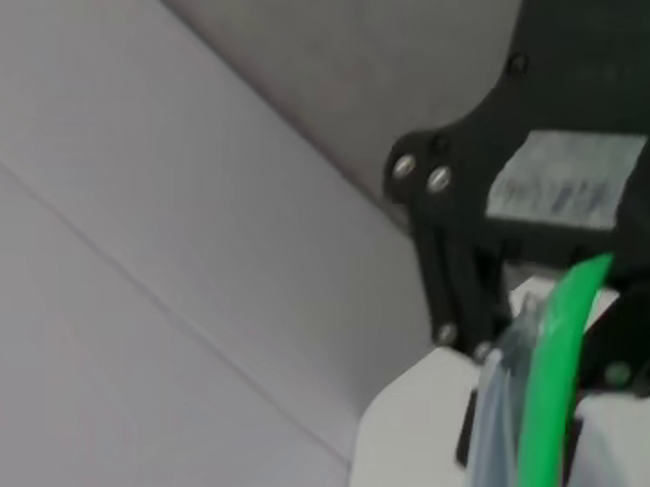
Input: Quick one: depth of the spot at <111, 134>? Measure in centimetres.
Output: 76 cm.
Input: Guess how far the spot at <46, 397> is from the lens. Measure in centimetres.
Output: 57 cm.
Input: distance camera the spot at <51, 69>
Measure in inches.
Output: 30 in.
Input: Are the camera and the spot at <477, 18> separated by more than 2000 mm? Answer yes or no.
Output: No.
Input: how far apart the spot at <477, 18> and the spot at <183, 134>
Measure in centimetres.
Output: 28 cm.
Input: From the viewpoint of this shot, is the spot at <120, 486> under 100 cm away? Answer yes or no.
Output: Yes.
